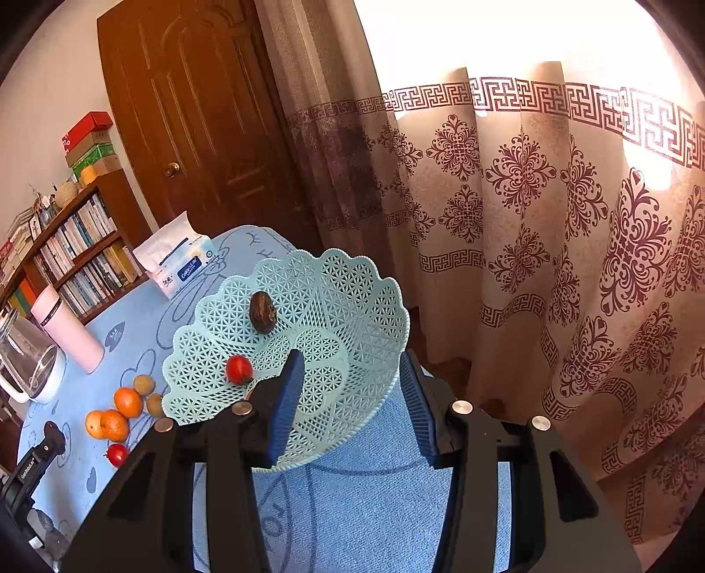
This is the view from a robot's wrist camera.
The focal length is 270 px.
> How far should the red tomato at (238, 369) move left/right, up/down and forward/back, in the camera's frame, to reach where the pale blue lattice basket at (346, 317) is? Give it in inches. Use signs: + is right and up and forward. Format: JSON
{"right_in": 3.8, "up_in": 1.7, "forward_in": 1.5}
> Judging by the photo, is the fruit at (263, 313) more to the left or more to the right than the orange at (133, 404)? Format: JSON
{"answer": "right"}
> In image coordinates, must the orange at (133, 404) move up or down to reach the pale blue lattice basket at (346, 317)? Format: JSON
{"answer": "up"}
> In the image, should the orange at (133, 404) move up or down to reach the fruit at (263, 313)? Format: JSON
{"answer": "up"}
